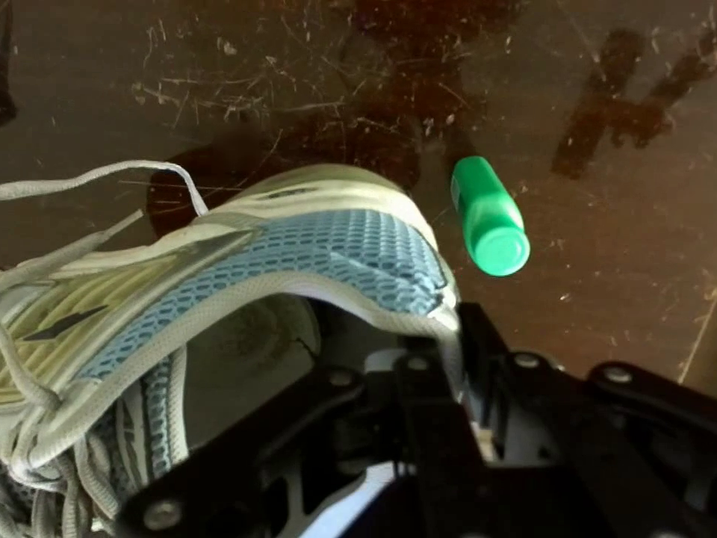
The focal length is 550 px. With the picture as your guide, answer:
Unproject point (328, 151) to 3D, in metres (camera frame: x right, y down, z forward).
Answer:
(-0.017, -0.066, 0.310)

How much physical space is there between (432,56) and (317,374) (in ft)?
0.716

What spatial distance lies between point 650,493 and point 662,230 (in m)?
0.279

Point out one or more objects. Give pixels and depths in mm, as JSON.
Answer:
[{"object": "small green bottle", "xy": [492, 220], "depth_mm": 240}]

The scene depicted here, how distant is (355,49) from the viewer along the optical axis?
0.940 ft

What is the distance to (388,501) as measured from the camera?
3.44 inches

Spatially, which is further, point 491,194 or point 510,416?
point 491,194

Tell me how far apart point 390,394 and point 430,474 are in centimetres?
3.9

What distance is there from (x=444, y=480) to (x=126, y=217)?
30.6 centimetres

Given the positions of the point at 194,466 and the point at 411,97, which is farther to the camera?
the point at 411,97

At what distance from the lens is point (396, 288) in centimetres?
14.7

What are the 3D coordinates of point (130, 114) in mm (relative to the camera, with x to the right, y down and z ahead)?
(-130, -88, 310)

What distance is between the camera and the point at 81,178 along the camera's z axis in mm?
326

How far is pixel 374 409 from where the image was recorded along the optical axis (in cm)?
12.0

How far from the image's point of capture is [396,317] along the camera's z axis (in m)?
0.141

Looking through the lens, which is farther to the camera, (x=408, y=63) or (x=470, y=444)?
(x=408, y=63)

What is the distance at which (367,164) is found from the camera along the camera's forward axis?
0.311 m

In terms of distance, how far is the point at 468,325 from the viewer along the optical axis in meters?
0.151
